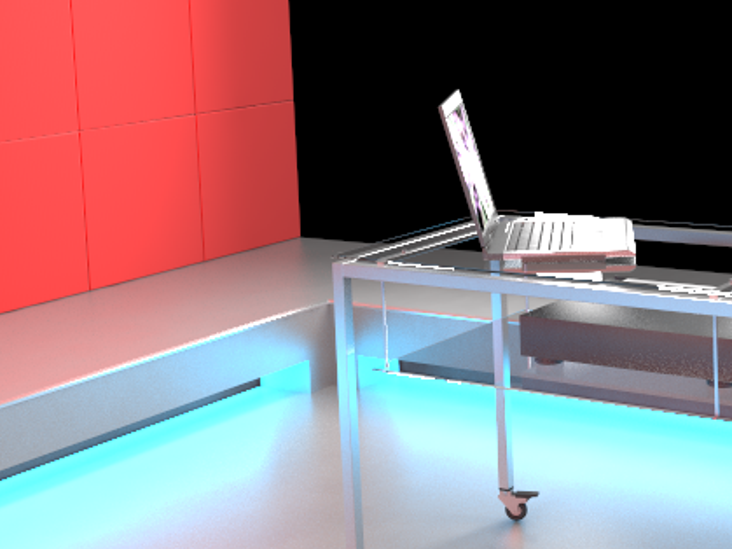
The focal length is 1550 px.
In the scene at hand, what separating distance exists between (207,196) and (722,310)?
3.09 meters

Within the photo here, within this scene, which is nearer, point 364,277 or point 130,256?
point 364,277

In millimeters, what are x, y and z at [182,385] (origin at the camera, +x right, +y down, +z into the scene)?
(-474, 285, 4162)

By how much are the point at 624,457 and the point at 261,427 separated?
3.34ft

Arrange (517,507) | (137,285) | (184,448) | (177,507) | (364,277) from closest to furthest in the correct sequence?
(364,277), (517,507), (177,507), (184,448), (137,285)

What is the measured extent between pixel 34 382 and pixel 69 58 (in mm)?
1280

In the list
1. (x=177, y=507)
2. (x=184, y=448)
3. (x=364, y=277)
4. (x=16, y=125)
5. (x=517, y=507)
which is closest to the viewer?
(x=364, y=277)

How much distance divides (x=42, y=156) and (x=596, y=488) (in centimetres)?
206

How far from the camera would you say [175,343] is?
420cm

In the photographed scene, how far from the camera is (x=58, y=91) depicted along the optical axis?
4.77 meters

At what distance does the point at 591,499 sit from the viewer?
3558 mm

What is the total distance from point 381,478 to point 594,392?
1209 millimetres

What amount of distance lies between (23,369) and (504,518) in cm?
132

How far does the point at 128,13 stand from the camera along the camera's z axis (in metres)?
4.95

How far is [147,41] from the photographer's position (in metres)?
5.03

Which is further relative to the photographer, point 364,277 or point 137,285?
point 137,285

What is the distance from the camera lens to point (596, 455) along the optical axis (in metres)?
3.86

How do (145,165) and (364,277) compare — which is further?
(145,165)

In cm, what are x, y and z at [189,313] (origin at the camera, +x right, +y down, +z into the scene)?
(-50, 11, 455)

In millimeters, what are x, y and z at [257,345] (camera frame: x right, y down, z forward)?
(-295, 192, 4377)

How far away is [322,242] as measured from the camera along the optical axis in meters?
5.58

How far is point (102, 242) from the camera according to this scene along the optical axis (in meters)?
4.97

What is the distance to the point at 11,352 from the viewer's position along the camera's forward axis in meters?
4.22
